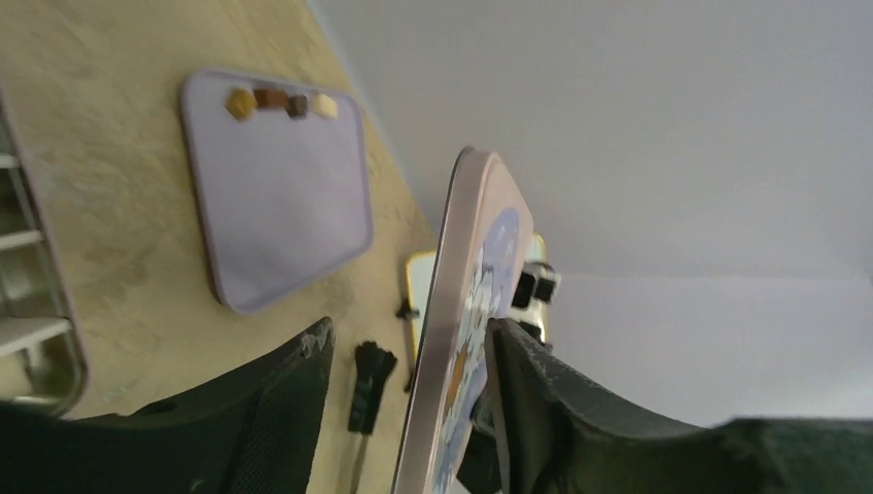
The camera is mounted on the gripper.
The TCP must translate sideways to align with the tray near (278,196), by 16.7 centimeters to the left.
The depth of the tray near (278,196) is 46.8 centimeters.
